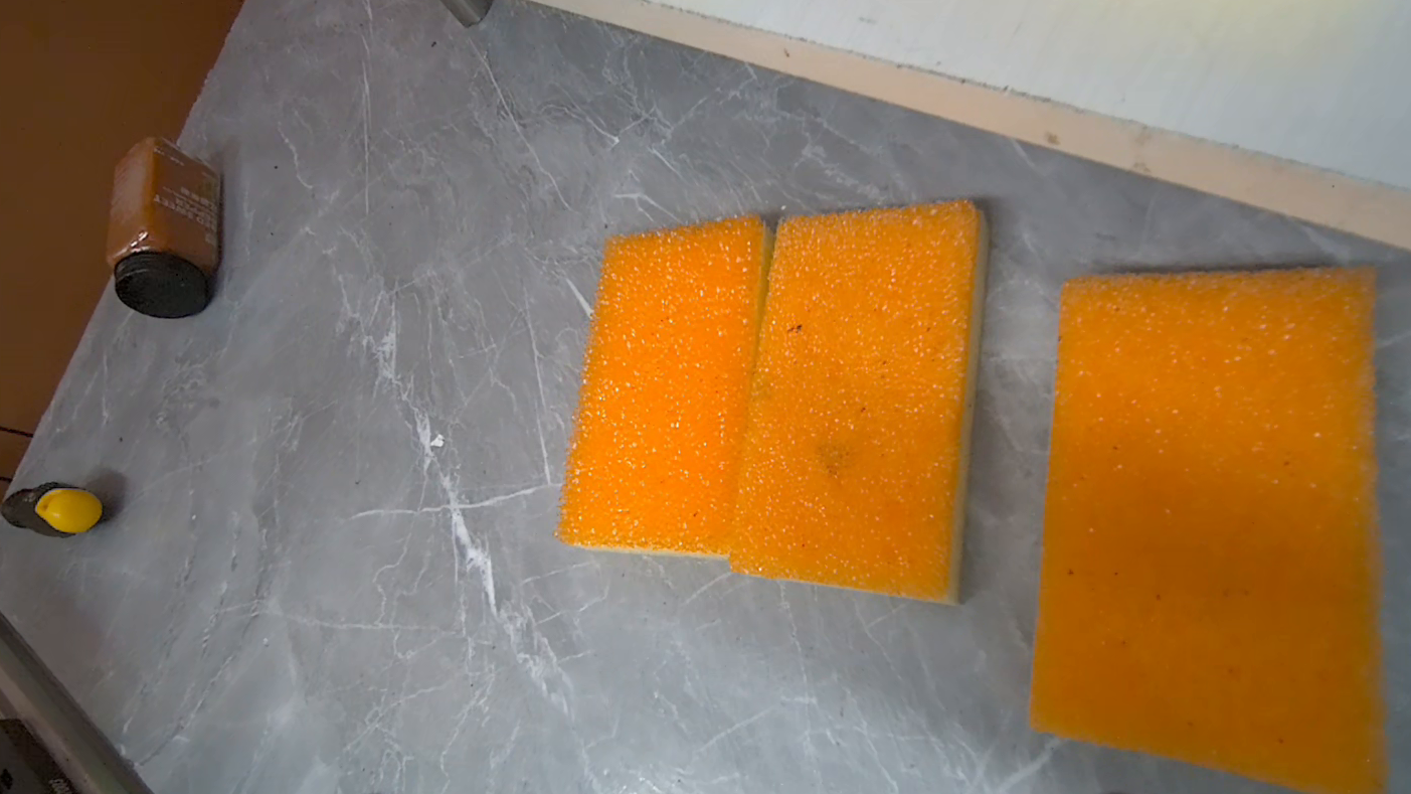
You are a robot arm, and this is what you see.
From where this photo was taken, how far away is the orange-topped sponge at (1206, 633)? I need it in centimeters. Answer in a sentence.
The scene depth at the orange-topped sponge at (1206, 633) is 15.8 cm.
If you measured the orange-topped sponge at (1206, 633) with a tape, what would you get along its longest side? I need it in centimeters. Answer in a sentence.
The estimated length of the orange-topped sponge at (1206, 633) is 11.3 cm.
